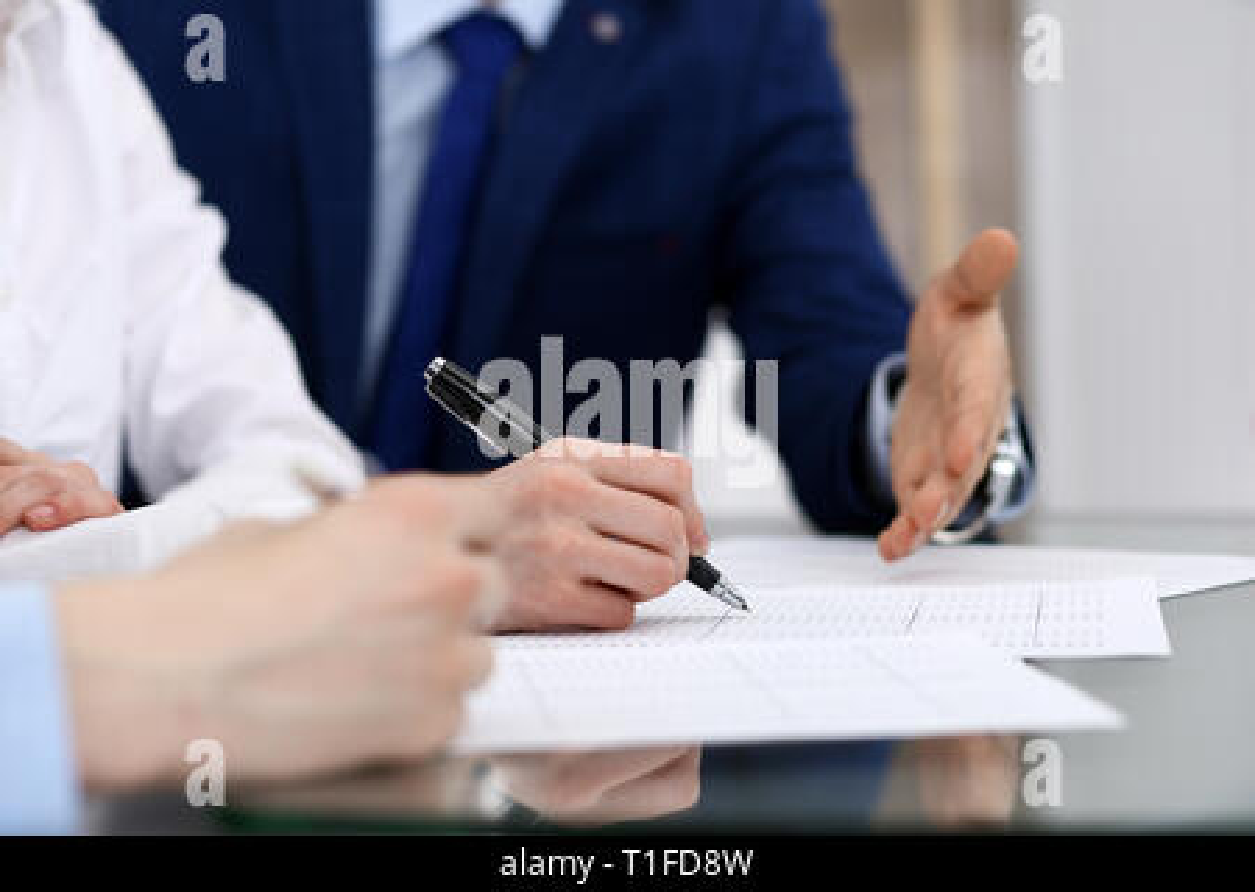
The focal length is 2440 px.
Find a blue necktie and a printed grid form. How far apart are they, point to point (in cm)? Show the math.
Blue necktie: pixel (442, 235), depth: about 133.3 cm
Printed grid form: pixel (910, 614), depth: about 86.8 cm
Gap across the image: about 26.7 cm
Depth gap = 133.3 - 86.8 = 46.5 cm
Distance = sqrt(gap across the image^2 + depth gap^2) = sqrt(26.7^2 + 46.5^2) = 53.6 cm
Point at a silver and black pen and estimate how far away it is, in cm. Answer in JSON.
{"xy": [531, 439], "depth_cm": 89.8}
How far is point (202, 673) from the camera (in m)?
0.640
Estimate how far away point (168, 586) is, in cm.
64.5
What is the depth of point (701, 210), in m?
1.427
